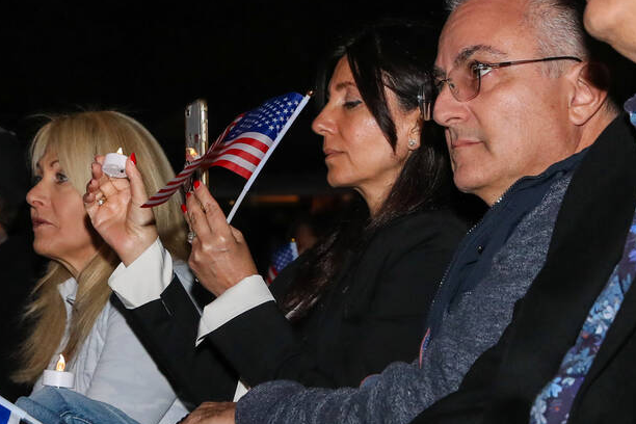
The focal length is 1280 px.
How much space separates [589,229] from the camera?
2.13 meters

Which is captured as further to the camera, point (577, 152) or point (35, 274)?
point (35, 274)

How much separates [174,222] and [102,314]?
475 mm

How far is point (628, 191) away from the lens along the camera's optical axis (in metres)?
2.13

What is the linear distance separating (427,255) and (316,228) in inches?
171

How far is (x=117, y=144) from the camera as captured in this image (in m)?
4.60

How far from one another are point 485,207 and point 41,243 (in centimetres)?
175

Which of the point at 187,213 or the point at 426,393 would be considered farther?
the point at 187,213

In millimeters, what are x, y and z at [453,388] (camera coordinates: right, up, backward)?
(265, -345, -2534)

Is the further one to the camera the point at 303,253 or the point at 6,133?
the point at 6,133

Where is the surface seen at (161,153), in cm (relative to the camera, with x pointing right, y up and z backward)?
(-58, 22, -471)

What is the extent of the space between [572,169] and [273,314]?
89 cm

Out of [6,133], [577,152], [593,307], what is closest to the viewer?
[593,307]

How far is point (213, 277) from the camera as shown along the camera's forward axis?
3.46m

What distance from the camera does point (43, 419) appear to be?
9.94ft

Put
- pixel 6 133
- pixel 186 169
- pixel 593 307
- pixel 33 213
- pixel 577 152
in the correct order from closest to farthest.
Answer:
pixel 593 307 < pixel 577 152 < pixel 186 169 < pixel 33 213 < pixel 6 133

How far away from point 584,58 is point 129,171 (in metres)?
1.34

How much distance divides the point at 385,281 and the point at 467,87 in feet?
1.88

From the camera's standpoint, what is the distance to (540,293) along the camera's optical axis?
212 centimetres

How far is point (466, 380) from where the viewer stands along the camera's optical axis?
2368 millimetres

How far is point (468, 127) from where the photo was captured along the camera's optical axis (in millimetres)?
3114

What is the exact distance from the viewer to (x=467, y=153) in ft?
10.3

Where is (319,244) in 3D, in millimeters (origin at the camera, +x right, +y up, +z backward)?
(4, -102, -3988)
